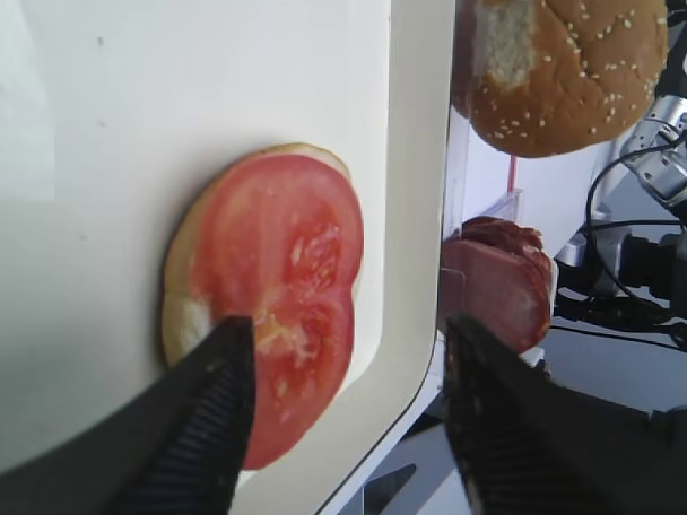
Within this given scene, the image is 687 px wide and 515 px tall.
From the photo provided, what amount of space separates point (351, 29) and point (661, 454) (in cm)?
17.0

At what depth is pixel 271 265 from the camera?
0.494 feet

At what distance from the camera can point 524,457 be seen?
0.075m

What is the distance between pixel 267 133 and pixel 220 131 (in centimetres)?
2.0

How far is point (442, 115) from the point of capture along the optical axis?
22.4 centimetres

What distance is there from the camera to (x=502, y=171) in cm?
38.1

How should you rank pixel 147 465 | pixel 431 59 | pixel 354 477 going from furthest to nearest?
pixel 354 477
pixel 431 59
pixel 147 465

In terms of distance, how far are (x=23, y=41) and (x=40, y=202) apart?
1.27 inches

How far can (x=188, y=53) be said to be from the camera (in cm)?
14.0

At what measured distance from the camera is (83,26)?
0.116m

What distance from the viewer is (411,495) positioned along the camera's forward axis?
42.9 centimetres

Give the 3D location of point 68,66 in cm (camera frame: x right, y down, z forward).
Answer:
(-5.8, -4.0, 11.6)

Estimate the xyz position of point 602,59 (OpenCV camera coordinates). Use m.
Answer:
(0.100, -0.076, 0.210)

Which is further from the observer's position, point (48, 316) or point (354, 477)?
point (354, 477)

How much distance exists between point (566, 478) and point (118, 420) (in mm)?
58

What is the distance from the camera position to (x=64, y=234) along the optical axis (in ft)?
0.405

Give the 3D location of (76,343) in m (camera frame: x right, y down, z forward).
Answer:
(-0.062, 0.020, 0.132)

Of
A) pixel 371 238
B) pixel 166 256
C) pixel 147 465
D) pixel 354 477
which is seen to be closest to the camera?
pixel 147 465

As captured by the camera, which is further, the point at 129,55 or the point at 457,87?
the point at 457,87

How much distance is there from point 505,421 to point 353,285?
0.110 meters

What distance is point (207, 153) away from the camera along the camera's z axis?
152 mm

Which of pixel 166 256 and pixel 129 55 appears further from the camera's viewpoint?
pixel 166 256

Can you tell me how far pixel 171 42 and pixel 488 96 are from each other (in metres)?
0.139
